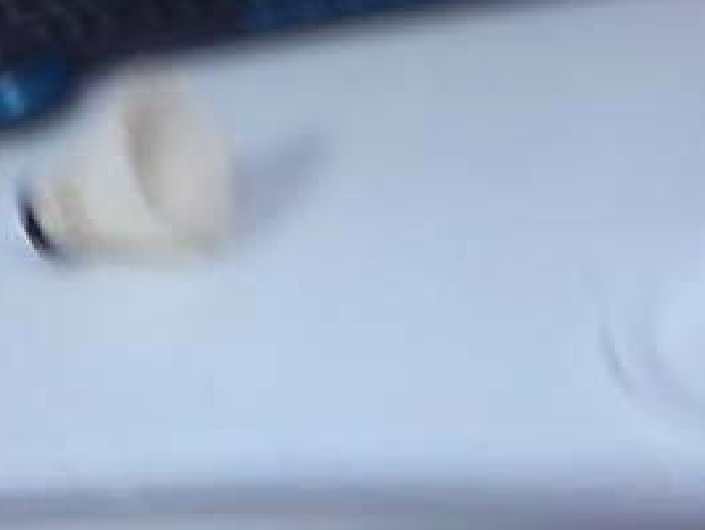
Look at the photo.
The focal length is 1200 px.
Are the camera and the badminton at (x=133, y=180) separated by more than 0.2 m? Answer in JSON. Answer: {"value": true}
Who's farther from the camera here, the point at (x=703, y=420) or the point at (x=302, y=257)? Answer in JSON. Answer: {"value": "point at (x=302, y=257)"}
Given 0.81 m, is the point at (x=415, y=98) nearer the camera than that? Answer in JSON. Answer: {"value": true}
Is the point at (x=122, y=291) less than 0.89 m away from where the picture was taken? Answer in JSON. Answer: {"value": true}
